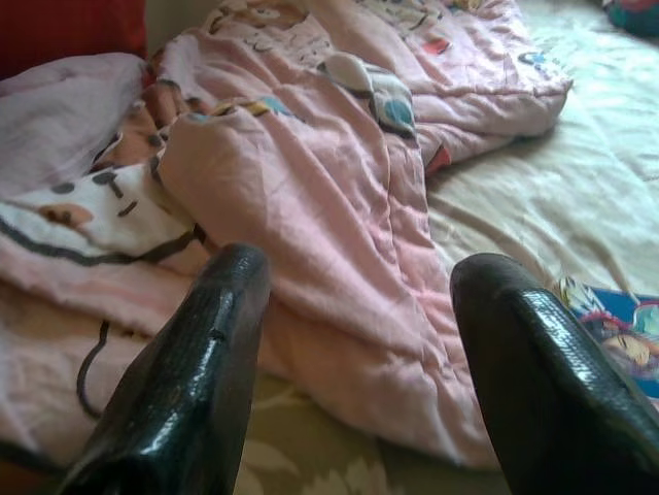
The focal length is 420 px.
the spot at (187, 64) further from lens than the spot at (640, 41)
Nope
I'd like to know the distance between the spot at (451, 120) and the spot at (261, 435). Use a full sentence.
The real-world distance between the spot at (451, 120) and the spot at (261, 435) is approximately 380 mm.
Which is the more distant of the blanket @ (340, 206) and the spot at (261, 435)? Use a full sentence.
Between the blanket @ (340, 206) and the spot at (261, 435), the more distant from the lens is the blanket @ (340, 206).
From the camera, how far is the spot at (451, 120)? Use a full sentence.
The spot at (451, 120) sits 464 mm from the camera.
